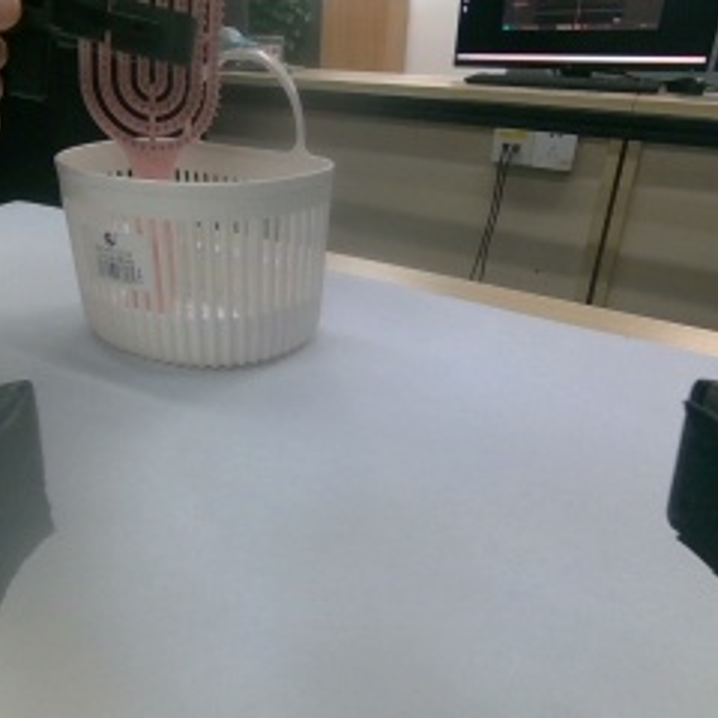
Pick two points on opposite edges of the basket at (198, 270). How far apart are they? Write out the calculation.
Physical size ≈ 14.0 cm
Edge pixels: (72, 240), (331, 190)
Size in pixels = √((331 - 72)² + (240 - 190)²) = 264 px
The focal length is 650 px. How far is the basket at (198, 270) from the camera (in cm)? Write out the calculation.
Distance from the camera = focal length × physical size / size in pixels = 650 × 14.0 / 264 = 34.5 cm
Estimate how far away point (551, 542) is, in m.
0.23
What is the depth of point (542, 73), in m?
1.65
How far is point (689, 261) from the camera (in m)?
1.33
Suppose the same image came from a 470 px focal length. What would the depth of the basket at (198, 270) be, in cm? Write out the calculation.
Distance from the camera = focal length × physical size / size in pixels = 470 × 14.0 / 264 = 24.9 cm
